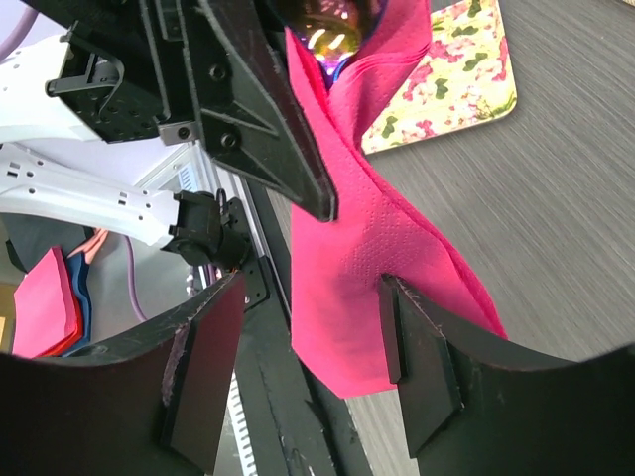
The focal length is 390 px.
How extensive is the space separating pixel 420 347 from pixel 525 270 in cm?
37.1

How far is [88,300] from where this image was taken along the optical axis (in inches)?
30.34

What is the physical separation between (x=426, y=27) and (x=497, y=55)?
1.588ft

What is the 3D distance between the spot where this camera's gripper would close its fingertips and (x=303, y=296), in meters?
0.04

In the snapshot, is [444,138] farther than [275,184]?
Yes

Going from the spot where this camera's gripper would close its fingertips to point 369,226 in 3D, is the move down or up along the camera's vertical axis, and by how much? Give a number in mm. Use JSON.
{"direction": "up", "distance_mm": 22}

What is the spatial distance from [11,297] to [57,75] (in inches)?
98.65

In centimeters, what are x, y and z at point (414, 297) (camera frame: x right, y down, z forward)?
(2.9, 1.8, 11.7)

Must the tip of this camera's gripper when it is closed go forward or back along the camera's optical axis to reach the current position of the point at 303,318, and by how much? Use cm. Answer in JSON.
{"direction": "forward", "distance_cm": 4.6}

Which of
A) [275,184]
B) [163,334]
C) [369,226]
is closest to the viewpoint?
[163,334]

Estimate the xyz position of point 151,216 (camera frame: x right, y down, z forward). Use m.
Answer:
(-0.203, -0.025, 0.469)

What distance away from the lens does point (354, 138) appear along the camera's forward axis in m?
0.13

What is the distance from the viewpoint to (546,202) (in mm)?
424

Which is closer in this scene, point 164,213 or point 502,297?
point 502,297

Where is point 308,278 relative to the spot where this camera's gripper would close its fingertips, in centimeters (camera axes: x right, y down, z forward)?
(-0.2, 0.0, 2.6)

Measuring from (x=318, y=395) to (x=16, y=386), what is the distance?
481 millimetres

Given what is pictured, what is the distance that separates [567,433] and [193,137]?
0.18 meters

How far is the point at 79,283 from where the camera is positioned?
0.78 metres

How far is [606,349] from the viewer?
1.172 ft

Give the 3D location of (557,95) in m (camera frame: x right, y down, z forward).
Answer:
(0.283, -0.169, 0.457)

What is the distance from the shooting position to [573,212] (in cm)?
40.8

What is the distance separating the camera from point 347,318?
0.17 metres

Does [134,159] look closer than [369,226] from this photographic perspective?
No

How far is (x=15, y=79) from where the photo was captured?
272 mm

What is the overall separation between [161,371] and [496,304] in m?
0.41

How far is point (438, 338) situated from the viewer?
0.08 meters

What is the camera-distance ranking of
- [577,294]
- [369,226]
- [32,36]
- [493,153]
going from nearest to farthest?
[369,226] < [577,294] < [493,153] < [32,36]
